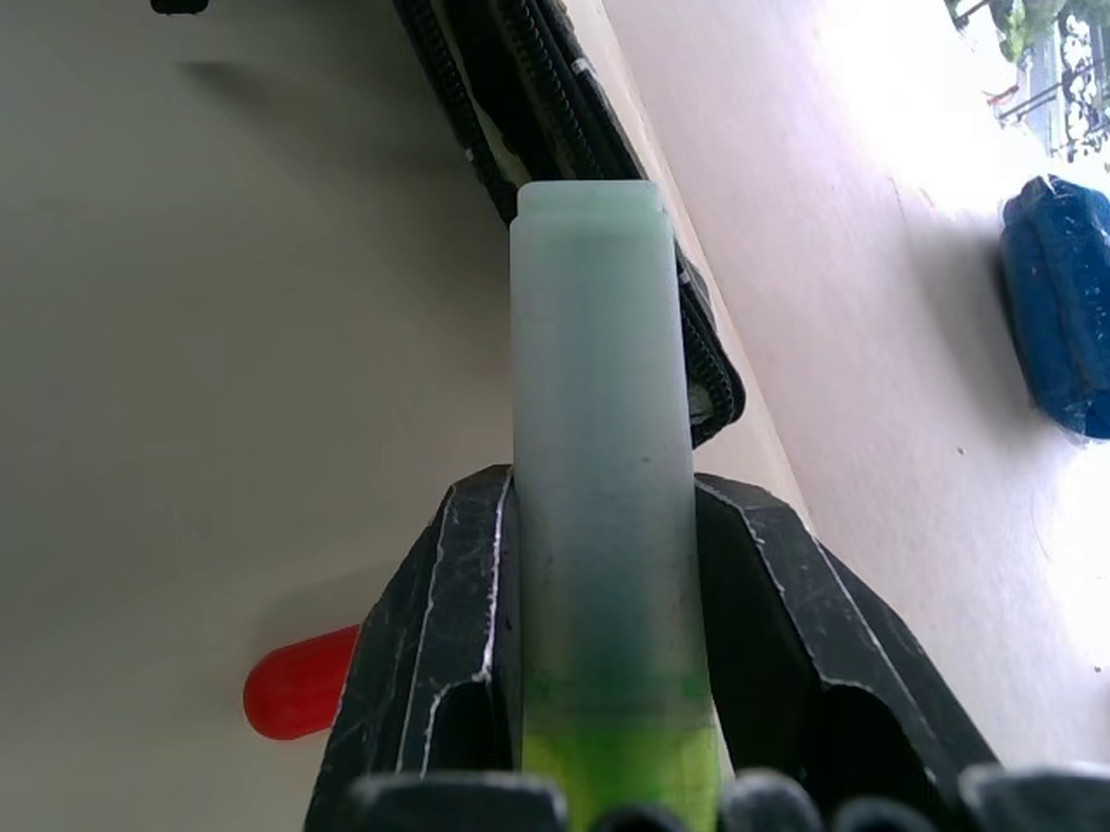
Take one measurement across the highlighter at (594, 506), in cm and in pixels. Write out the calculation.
Physical span ≈ 2.1 cm
Opposite edges: (518, 509), (694, 504)
Apparent span = √((694 − 518)² + (509 − 504)²) = 176 px
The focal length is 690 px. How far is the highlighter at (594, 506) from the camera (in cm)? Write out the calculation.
Distance from the camera = focal length × physical span ÷ apparent span = 690 × 2.1 ÷ 176 = 8.2 cm
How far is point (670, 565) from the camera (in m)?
0.081
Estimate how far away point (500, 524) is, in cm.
7.7
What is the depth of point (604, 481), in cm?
8.3
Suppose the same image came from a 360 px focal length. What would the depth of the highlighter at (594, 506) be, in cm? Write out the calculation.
Distance from the camera = focal length × physical span ÷ apparent span = 360 × 2.1 ÷ 176 = 4.3 cm
